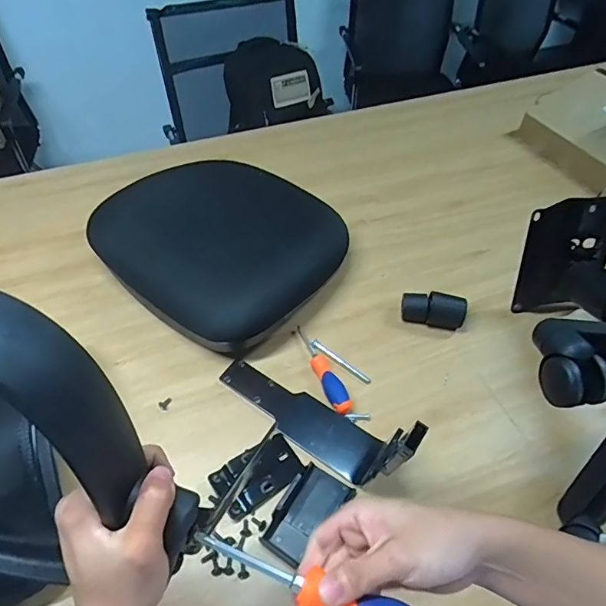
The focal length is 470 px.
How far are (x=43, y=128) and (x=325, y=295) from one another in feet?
6.608

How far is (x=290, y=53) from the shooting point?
144.3cm

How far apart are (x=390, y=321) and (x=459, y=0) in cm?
208.7

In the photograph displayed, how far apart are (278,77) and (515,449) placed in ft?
3.971

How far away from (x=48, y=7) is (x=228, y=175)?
1.536 meters

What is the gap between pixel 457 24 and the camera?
2.246m

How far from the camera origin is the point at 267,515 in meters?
0.643

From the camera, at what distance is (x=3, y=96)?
5.933 ft

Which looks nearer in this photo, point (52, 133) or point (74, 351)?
point (74, 351)

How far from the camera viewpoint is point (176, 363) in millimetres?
805

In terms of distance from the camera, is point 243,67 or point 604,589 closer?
point 604,589

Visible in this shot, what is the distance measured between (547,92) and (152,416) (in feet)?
4.985

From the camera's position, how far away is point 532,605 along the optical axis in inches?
13.26

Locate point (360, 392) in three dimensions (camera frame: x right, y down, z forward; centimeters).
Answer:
(9.4, 14.5, 75.7)

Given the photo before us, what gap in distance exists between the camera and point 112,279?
36.03 inches

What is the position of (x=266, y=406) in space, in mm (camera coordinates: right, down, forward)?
(-58, 166, 746)

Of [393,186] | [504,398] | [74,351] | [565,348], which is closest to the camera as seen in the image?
[74,351]

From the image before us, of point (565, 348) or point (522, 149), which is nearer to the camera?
point (565, 348)

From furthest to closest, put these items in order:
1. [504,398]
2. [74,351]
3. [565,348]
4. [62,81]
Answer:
[62,81] > [504,398] > [565,348] > [74,351]

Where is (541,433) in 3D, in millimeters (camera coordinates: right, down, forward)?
(375, 205, 735)

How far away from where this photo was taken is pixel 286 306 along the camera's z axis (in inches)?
33.70

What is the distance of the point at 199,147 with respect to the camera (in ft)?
4.364

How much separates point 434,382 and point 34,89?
2242 mm
